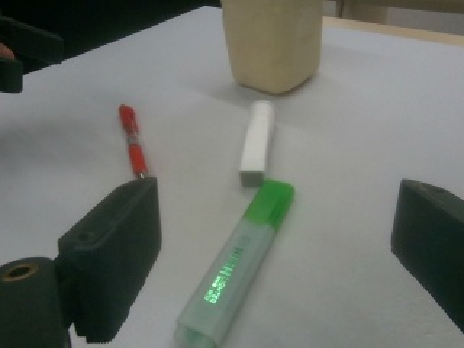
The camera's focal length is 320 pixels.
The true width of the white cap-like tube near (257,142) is 2.1 cm.
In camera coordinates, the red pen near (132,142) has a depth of 29.1 cm.
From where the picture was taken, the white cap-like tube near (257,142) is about 25.1 cm away.
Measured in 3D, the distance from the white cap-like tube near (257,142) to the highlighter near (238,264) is 10.6 cm.
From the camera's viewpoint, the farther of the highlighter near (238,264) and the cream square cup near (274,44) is the cream square cup.
